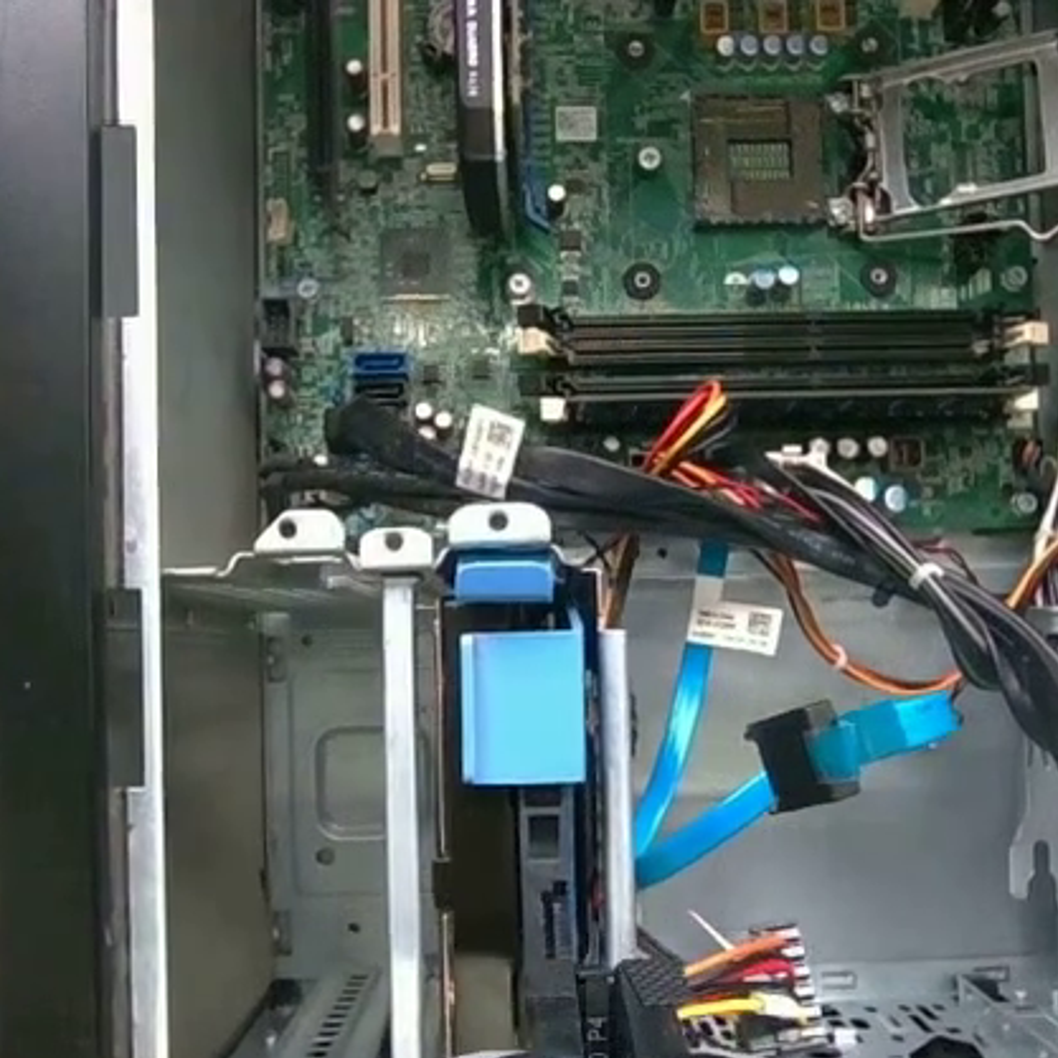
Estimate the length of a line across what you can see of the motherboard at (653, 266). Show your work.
Actual size ≈ 24.4 cm
Endpoints: (262, 266), (1033, 266)
Size in the image = 1033 - 262 = 771 px
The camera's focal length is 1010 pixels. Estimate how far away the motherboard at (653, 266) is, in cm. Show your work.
Depth = focal length * actual size / size in the image = 1010 * 24.4 / 771 = 32.0 cm
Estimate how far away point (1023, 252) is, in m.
0.317
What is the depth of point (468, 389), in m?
0.314
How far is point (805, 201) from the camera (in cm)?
31.7
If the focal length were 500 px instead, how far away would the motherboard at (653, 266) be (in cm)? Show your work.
Depth = focal length * actual size / size in the image = 500 * 24.4 / 771 = 15.8 cm
